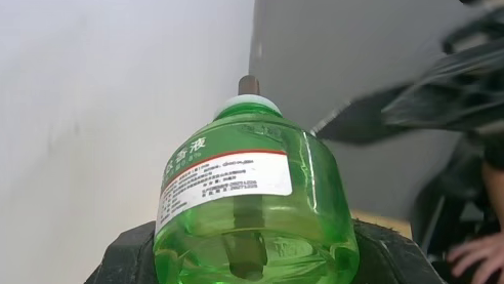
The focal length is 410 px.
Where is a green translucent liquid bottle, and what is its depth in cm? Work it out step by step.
Pixel: (218, 266)
Opposite edges: (157, 229), (341, 187)
Span in the image = sqrt((341 - 157)^2 + (229 - 187)^2) = 189 px
Real span ≈ 3.8 cm
Distance from the camera = focal length * real span / span in the image = 410 * 3.8 / 189 = 8.2 cm
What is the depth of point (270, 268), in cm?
8.2
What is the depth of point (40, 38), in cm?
23.8
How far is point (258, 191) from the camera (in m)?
0.073
